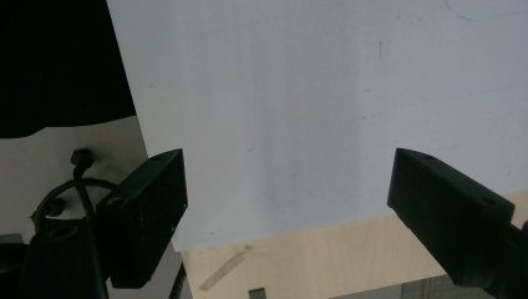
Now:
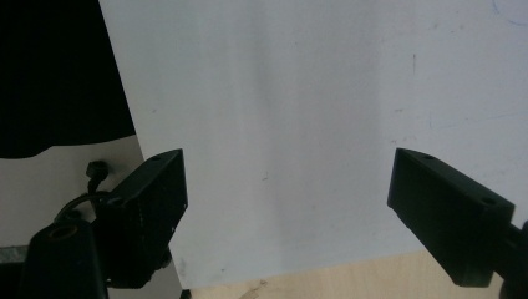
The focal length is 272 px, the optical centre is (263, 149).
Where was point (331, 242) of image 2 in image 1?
[309, 207]
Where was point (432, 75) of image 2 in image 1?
[396, 60]
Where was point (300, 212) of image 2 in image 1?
[282, 180]
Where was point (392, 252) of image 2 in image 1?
[362, 216]
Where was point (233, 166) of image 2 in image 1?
[223, 138]
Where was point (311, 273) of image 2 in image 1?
[292, 237]
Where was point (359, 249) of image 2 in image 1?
[333, 214]
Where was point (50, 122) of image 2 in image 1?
[45, 101]
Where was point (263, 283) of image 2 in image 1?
[248, 248]
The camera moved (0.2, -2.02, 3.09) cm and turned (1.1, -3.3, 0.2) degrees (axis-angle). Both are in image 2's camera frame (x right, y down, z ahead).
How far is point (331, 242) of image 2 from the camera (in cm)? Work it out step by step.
In image 1: (309, 207)
Lens distortion: small
Corrected for the turn = (309, 207) rotated by (-1.1, 3.3, -0.2) degrees = (326, 213)
Shift in y = 213 - 242 = -29 px
Pixels from centre = 213 - 149 = 64 px
Depth = (focal length * move down - pixels from centre * move ahead) / shift = (272 * (-2.02) - 64 * 3.09) / (-29) = (-549.44 - 197.76) / (-29) = -747.2 / (-29) = 25.8 cm
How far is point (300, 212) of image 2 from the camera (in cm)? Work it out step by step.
In image 1: (282, 180)
Lens distortion: small
Corrected for the turn = (282, 180) rotated by (-1.1, 3.3, -0.2) degrees = (298, 185)
Shift in y = 185 - 212 = -27 px
Pixels from centre = 185 - 149 = 36 px
Depth = (focal length * move down - pixels from centre * move ahead) / shift = (272 * (-2.02) - 36 * 3.09) / (-27) = (-549.44 - 111.24) / (-27) = -660.68 / (-27) = 24.5 cm
